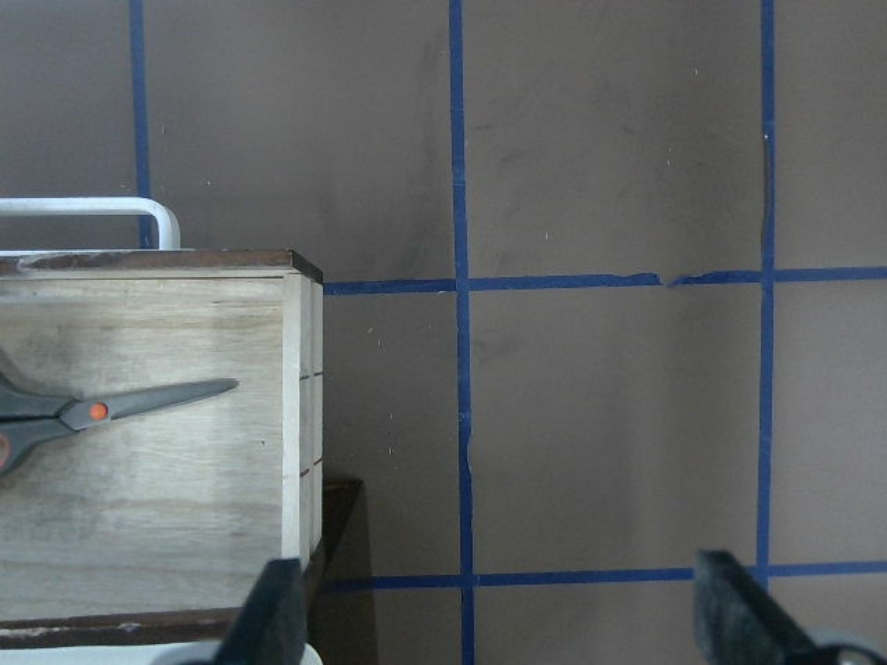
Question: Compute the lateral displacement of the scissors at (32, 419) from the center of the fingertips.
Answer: Left: 26.1 cm

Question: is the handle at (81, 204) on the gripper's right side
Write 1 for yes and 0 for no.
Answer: 0

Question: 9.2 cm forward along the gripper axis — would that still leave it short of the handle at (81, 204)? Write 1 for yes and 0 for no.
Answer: 1

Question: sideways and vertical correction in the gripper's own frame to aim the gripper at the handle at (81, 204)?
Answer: Left: 21.5 cm, up: 10.9 cm

